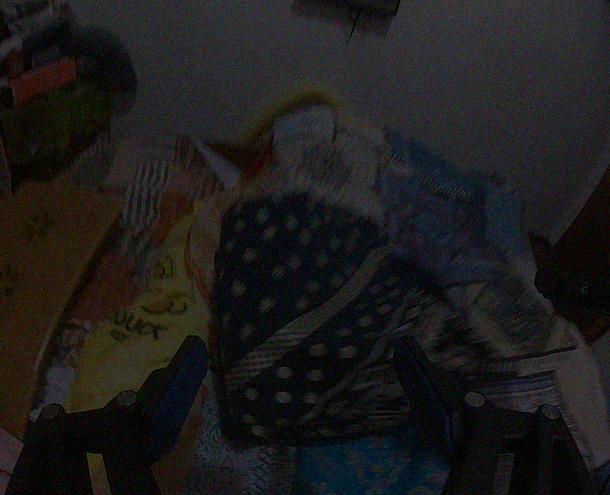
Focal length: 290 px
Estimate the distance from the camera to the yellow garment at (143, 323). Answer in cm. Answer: about 25.6 centimetres
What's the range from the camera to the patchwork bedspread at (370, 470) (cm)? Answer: about 24.0 centimetres
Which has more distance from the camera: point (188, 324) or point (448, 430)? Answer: point (188, 324)
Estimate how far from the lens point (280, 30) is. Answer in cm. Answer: about 96.8 centimetres
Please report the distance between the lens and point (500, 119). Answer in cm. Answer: about 120.4 centimetres
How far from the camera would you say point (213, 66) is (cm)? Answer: about 106.5 centimetres
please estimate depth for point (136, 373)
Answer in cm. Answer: about 21.5 centimetres
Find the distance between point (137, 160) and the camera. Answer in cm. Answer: about 67.7 centimetres
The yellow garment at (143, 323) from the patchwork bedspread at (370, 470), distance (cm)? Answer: about 28.9 centimetres
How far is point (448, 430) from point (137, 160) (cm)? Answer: about 84.4 centimetres
